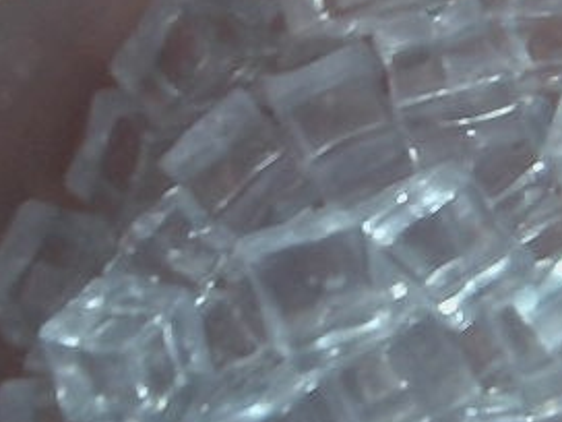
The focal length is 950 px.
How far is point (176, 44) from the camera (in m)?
0.188
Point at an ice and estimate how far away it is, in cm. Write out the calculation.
Position in the image: (50, 249)
Edge pixels: (5, 235), (71, 295)
Span in the image = sqrt((71 - 5)**2 + (295 - 235)**2) = 89 px
True span ~ 1.8 cm
Distance from the camera = focal length * true span / span in the image = 950 * 1.8 / 89 = 19.2 cm
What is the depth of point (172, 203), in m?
0.189
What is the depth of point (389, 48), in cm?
18.6
